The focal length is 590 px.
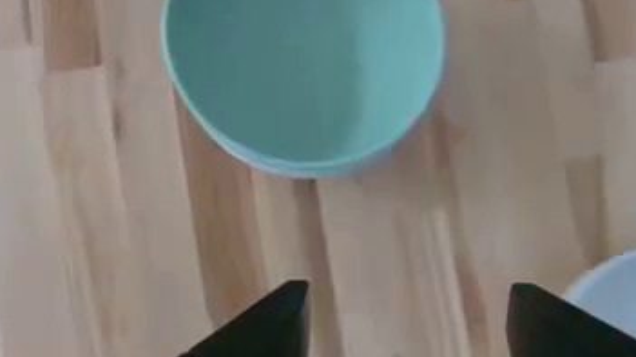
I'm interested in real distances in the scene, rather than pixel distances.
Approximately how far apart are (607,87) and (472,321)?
0.675 feet

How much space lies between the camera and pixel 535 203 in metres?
0.42

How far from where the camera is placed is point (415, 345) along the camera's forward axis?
0.40 metres

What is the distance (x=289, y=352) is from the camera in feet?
0.28

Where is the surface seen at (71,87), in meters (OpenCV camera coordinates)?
(-0.168, -0.062, 0.421)

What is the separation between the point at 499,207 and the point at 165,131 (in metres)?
0.24

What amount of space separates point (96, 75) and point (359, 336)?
0.26m

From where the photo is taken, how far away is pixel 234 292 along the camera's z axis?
0.41 m

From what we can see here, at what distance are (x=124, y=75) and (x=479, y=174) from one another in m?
0.26

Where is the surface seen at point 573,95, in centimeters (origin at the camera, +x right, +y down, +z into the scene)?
(19.3, -6.3, 43.1)

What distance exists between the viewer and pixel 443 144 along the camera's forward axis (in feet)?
1.39

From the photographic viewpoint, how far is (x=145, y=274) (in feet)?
1.33

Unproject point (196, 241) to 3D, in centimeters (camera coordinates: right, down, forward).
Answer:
(-8.2, 4.4, 40.9)

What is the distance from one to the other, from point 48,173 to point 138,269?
8.9 cm

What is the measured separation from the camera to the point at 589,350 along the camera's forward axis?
0.07 meters

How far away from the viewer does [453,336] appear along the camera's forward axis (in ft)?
1.33

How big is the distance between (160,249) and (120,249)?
26 mm

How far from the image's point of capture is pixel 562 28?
1.437ft
